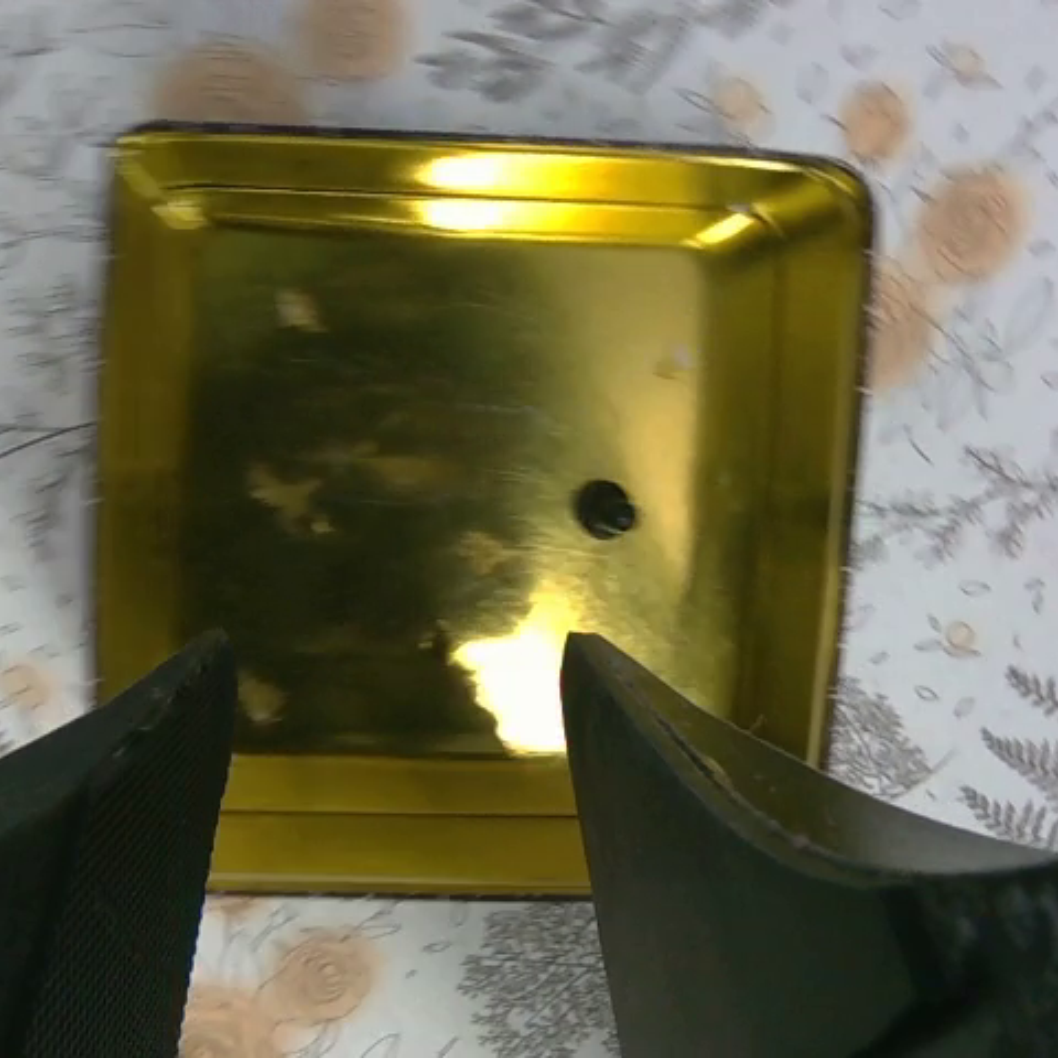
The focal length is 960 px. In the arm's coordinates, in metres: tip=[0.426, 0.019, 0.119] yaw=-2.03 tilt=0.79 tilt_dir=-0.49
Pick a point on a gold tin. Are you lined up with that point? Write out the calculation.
Gold tin: at (142, 439)
Going straight down, the gripper lands at: (391, 571)
Error right in the picture ≈ -0.060 m
Error up in the picture ≈ 0.036 m
Picture right, in the arm's axes = (cos(yaw), sin(yaw)) = (cos(-2.03), sin(-2.03)) = (-0.443, -0.896)
Picture up, in the arm's axes = (-sin(yaw), cos(yaw)) = (0.896, -0.443)
Move = error right × picture right + error up × picture up = -0.060 × (-0.443, -0.896) + 0.036 × (0.896, -0.443) = (0.059, 0.038) m
New position = tip + move = (0.426, 0.019) + (0.059, 0.038) = (0.485, 0.057) m
Distance to move = √(0.059² + 0.038²) = 0.070 m
Lined up (within 0.02 m)? 0.070 ≥ 0.02, so no
